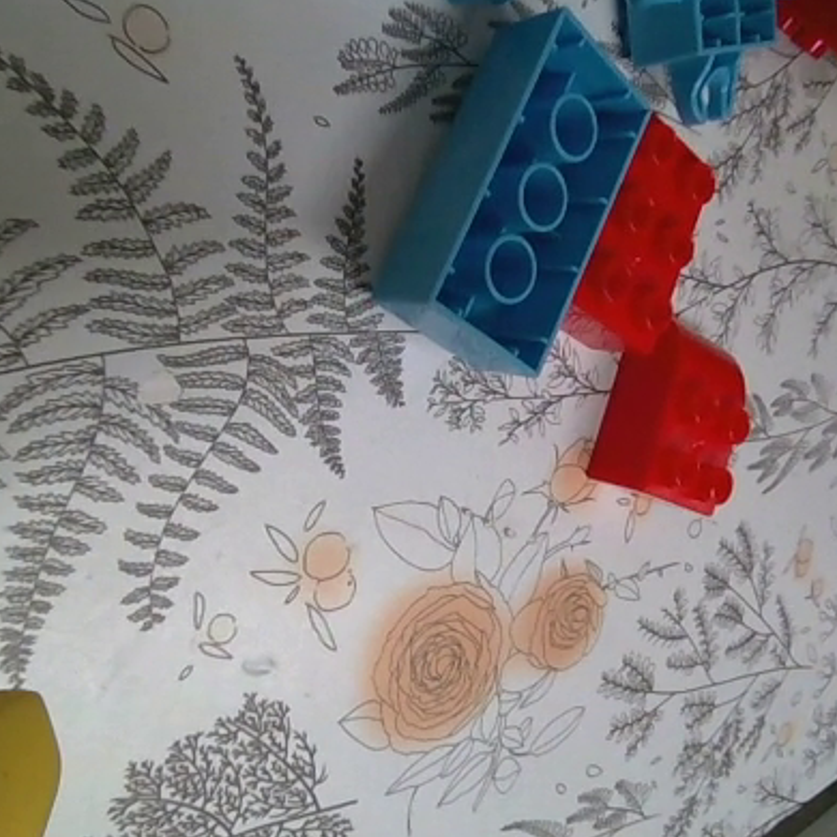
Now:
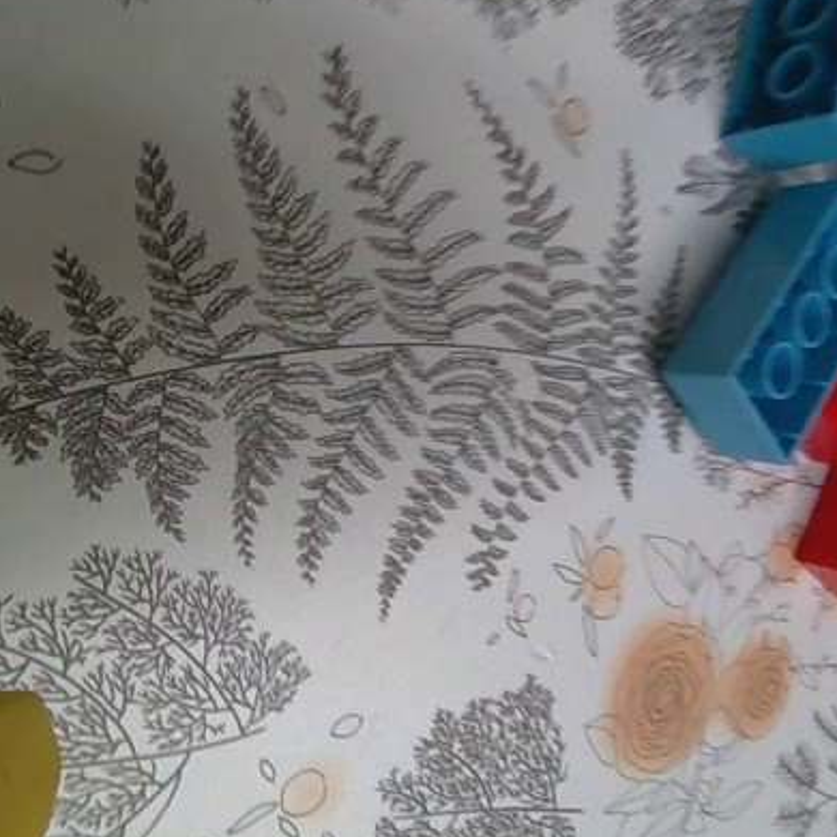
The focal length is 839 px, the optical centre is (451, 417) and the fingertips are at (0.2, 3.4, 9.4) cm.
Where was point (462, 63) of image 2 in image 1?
out of view
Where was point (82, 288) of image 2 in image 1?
out of view
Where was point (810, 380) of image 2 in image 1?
[556, 269]
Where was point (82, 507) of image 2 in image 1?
out of view
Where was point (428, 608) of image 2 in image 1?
[81, 667]
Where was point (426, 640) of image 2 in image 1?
[88, 700]
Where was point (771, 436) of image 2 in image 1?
[507, 354]
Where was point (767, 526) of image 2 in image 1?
[545, 452]
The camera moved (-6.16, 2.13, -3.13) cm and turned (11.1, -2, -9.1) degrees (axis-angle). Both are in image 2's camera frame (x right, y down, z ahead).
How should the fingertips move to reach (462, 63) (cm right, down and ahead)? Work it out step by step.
In image 1: out of view, so can't triangulate
Depth by eye ≈ 15.9 cm
Right of the camera = (x − centre x) × depth ÷ focal length = (462 − 451) × 15.9 ÷ 839 = 0.2 cm
Down from the camera = (y − centre y) × depth ÷ focal length = (63 − 417) × 15.9 ÷ 839 = -6.7 cm
From the fingertips = (right, down, depth) − fingertips = (0.2, -6.7, 15.9) − (0.2, 3.4, 9.4) = (0.0, -10.1, 6.5) cm
If I closed now, would that point be between the fingertips? no
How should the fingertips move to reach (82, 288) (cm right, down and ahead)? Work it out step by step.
In image 1: out of view, so can't triangulate
Depth by eye ≈ 12.4 cm
Right of the camera = (x − centre x) × depth ÷ focal length = (82 − 451) × 12.4 ÷ 839 = -5.5 cm
Down from the camera = (y − centre y) × depth ÷ focal length = (288 − 417) × 12.4 ÷ 839 = -1.9 cm
From the fingertips = (right, down, depth) − fingertips = (-5.5, -1.9, 12.4) − (0.2, 3.4, 9.4) = (-5.7, -5.3, 3.0) cm
If I closed now, would that point be between the fingertips? no
